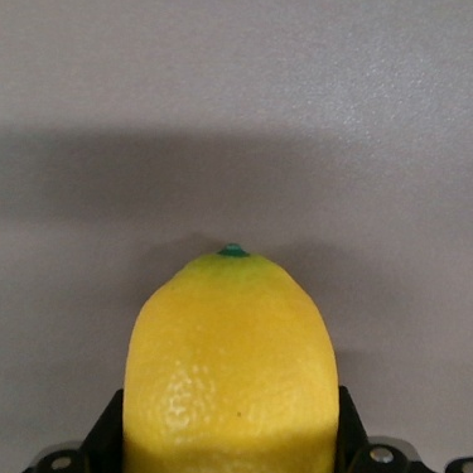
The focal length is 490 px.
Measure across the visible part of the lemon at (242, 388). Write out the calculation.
Real span ≈ 5.7 cm
Edges: (125, 388), (337, 388)
Apparent span = 337 - 125 = 212 px
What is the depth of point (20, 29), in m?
0.141
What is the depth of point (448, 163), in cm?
15.4
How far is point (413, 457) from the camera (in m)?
0.120
